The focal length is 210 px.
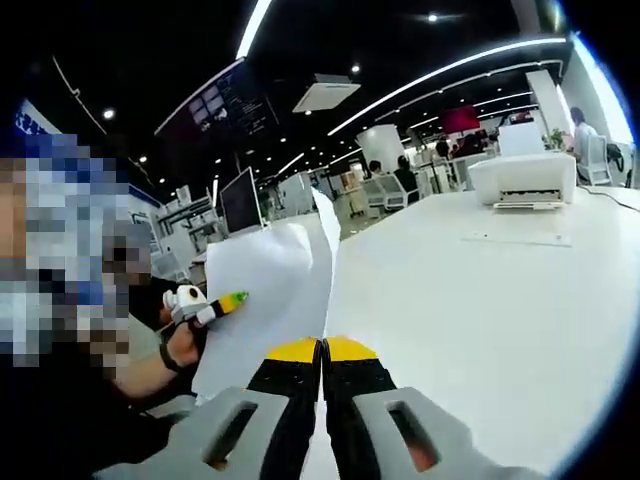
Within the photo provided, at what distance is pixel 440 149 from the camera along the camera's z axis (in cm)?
455.1

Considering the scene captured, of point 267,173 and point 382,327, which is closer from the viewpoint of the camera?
point 382,327

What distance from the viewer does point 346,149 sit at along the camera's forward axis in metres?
5.149

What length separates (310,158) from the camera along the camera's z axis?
5053 mm

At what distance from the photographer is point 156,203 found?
12.573 ft

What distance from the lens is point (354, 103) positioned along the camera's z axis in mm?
3831

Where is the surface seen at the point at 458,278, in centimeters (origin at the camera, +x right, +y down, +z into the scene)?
(23.3, 6.0, 29.8)

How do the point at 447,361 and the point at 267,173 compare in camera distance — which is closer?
the point at 447,361

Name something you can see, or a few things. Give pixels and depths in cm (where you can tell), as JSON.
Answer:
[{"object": "flat sheet", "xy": [518, 239]}, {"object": "white table", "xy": [470, 310], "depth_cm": 22.0}, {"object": "papers", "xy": [265, 300], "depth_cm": 30.7}]

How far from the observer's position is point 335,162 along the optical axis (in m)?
5.108

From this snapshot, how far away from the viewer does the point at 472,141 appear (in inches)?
74.53

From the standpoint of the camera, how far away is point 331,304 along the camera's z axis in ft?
1.261

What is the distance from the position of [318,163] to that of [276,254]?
5175mm

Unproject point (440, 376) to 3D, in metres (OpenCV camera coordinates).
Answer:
(0.121, 0.134, 0.155)

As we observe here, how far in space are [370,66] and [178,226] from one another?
511.8 cm

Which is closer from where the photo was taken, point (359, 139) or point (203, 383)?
point (203, 383)

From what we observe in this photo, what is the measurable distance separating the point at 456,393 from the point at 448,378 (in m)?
0.022

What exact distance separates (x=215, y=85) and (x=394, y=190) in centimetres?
286.6
